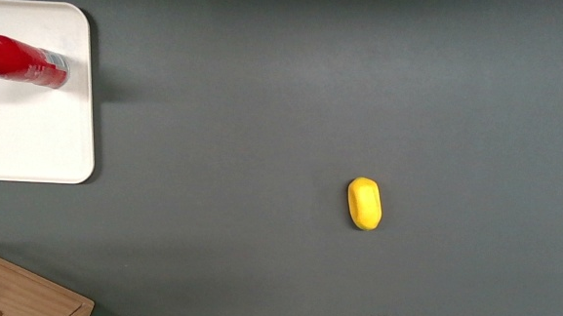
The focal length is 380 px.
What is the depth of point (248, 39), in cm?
55.9
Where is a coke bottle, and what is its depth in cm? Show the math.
Pixel: (4, 58)
Edge pixels: (7, 79), (19, 42)
Apparent size = sqrt((19 - 7)^2 + (79 - 42)^2) = 39 px
Real size: about 4.9 cm
Depth = focal length * real size / apparent size = 380 * 4.9 / 39 = 47.7 cm
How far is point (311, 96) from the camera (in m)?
0.574
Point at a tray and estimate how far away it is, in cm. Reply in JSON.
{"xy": [25, 132], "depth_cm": 57.9}
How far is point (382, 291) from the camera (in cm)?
62.8
